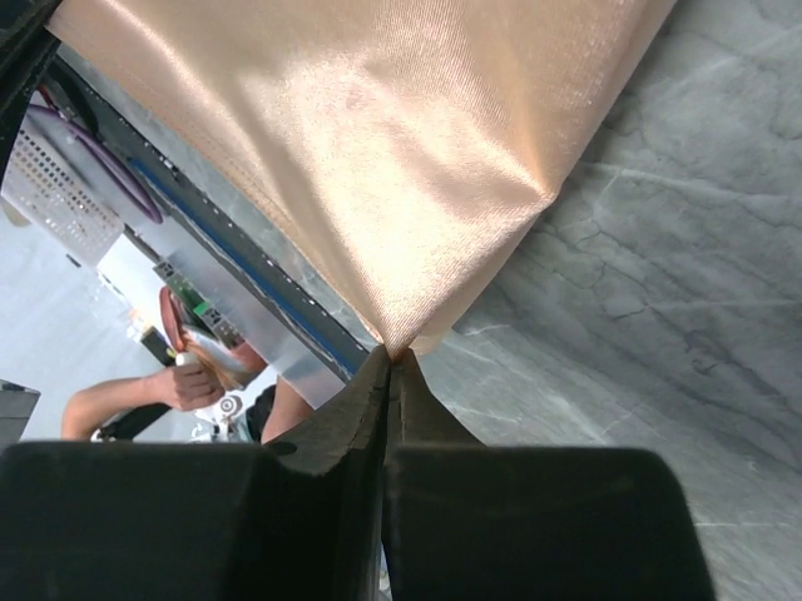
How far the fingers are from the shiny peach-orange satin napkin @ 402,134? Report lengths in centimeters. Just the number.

6.6

